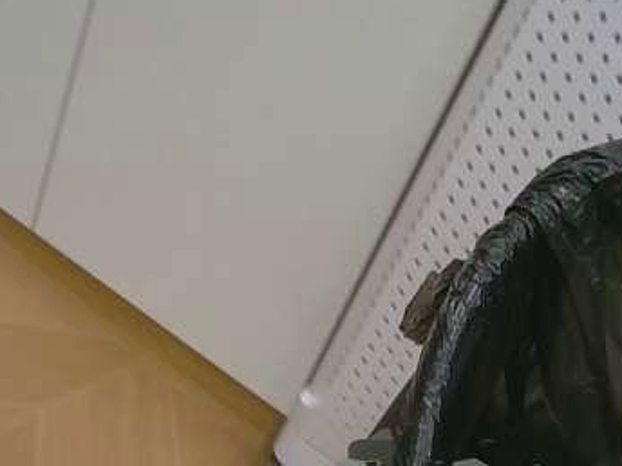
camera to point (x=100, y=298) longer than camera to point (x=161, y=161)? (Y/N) Y
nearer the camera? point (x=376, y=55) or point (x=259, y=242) point (x=376, y=55)
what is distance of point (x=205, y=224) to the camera 78.6 cm
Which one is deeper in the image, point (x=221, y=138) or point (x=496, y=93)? point (x=221, y=138)
